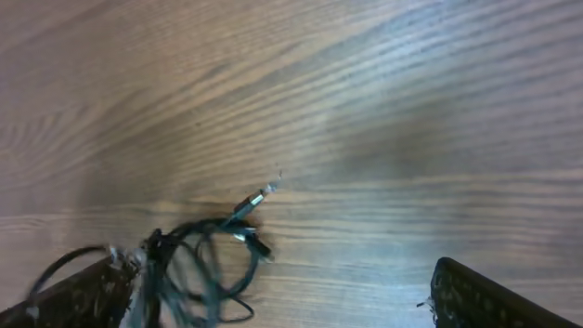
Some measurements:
What's the depth to the silver-tipped plug @ (263, 192)? 27.9 centimeters
Identify whichever of pixel (10, 279) and pixel (466, 305) lies farther from the camera. pixel (10, 279)
If you measured from the camera, would pixel (251, 124) or pixel (159, 177) be closer? pixel (251, 124)
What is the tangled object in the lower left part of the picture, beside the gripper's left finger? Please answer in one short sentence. It is a dark, coiled cable.
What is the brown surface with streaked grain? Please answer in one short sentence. It is a wooden surface, such as a tabletop.
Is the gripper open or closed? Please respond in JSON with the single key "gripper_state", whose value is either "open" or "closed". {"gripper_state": "open"}
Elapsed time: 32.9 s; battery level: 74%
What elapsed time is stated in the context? 32.9 s
